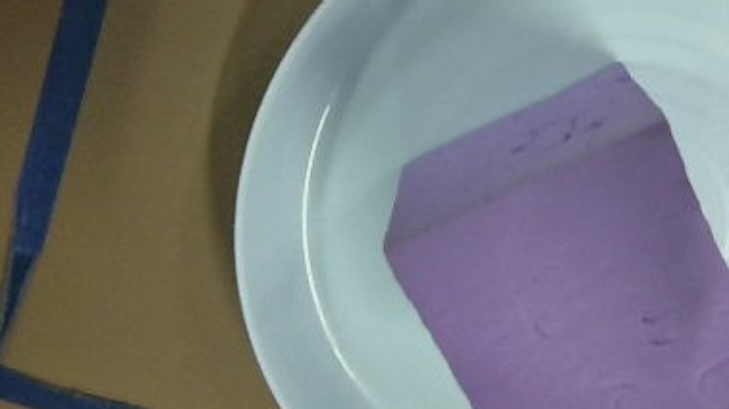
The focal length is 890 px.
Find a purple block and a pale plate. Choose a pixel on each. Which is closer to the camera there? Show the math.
Purple block: pixel (579, 299), depth ≈ 17.9 cm
Pale plate: pixel (444, 22), depth ≈ 22.0 cm
Compare the depths: 17.9 < 22.0
Answer: purple block
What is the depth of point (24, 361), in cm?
24.5
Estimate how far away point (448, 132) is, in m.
0.228
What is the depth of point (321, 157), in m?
0.228
